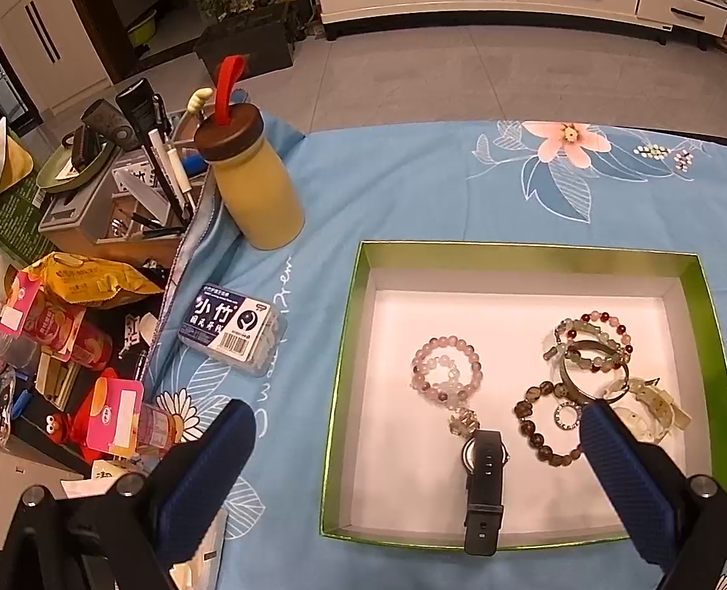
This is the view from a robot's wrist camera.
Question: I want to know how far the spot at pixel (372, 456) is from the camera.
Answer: 28.4 centimetres

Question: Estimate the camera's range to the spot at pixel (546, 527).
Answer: 23.1 centimetres

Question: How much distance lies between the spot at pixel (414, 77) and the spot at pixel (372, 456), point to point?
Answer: 135.9 centimetres

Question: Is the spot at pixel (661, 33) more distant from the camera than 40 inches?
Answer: Yes

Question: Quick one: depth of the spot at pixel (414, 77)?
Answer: 128.0 centimetres

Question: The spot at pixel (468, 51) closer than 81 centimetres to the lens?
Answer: No

